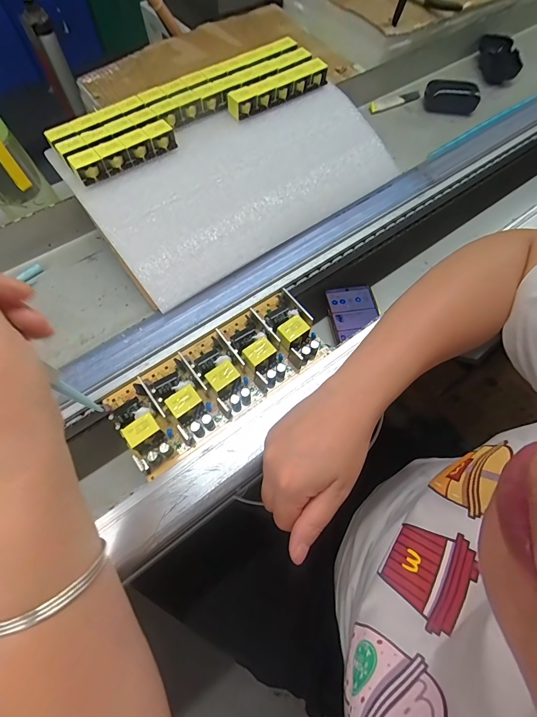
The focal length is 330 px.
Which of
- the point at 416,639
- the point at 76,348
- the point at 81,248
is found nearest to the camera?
the point at 416,639

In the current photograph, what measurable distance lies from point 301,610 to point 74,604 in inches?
14.04

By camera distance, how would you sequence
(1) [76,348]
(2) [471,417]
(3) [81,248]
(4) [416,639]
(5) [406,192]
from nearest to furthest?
1. (4) [416,639]
2. (1) [76,348]
3. (3) [81,248]
4. (5) [406,192]
5. (2) [471,417]

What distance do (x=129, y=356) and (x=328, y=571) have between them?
39.6 cm

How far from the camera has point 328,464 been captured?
0.243 m

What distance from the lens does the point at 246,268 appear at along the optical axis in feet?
1.255

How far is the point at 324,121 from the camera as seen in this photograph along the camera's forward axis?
1.459ft

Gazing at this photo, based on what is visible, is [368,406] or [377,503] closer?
[368,406]

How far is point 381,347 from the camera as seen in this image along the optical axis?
278 mm

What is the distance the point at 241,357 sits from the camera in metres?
0.337

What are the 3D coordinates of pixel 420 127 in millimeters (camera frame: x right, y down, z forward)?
(260, -393, 566)

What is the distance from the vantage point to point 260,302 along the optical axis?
382mm

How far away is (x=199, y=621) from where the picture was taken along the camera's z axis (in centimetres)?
42.4

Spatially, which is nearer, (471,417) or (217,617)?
(217,617)

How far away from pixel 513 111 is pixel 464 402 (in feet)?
2.399

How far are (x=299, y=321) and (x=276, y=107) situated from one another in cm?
30.1

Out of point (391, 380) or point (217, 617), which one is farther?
point (217, 617)

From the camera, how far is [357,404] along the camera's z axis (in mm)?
261

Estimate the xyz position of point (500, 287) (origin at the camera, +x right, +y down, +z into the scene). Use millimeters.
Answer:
(212, -65, 303)

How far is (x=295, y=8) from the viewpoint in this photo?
0.630 metres

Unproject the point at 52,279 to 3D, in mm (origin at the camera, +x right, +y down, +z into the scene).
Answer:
(-245, -89, 377)

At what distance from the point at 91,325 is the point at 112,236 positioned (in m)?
0.096

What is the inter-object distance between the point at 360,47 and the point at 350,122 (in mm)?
213
